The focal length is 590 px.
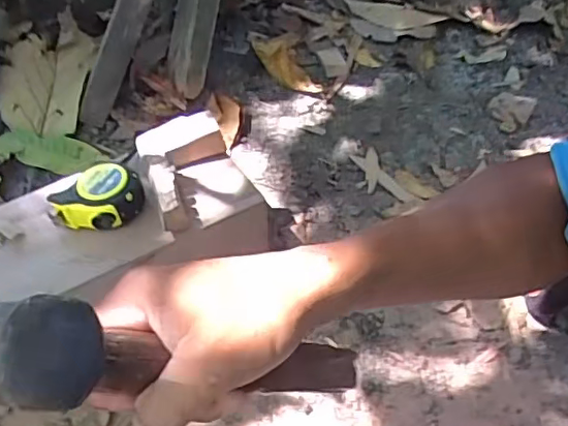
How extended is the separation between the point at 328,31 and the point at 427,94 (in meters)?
0.252

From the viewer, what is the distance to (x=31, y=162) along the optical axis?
38.69 inches

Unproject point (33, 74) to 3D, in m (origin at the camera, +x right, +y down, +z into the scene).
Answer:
(-0.447, -0.246, 1.054)

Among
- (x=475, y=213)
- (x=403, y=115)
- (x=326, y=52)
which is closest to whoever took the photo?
(x=475, y=213)

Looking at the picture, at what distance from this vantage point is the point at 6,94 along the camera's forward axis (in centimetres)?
104.0

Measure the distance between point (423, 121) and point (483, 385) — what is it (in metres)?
0.459

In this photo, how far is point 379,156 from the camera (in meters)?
0.965

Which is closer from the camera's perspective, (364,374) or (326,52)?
(364,374)

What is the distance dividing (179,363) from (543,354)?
0.626m

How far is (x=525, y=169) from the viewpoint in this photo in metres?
0.381

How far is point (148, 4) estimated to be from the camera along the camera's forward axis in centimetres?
100.3

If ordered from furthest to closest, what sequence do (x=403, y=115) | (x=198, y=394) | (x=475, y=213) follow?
(x=403, y=115) → (x=475, y=213) → (x=198, y=394)

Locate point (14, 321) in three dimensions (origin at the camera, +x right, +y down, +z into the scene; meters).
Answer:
(-0.085, 0.034, 0.186)

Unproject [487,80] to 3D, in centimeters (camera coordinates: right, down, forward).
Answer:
(36.4, -23.7, 105.4)

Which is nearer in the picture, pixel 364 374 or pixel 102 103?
pixel 364 374

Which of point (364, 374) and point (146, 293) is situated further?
point (364, 374)

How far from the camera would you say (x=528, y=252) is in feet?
1.191

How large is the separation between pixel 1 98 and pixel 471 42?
0.862 meters

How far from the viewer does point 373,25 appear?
3.761 feet

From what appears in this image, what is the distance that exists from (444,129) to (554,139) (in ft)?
0.586

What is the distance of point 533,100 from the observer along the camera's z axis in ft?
3.329

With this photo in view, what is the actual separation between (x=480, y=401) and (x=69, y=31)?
90.1 cm

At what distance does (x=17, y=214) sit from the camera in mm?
735
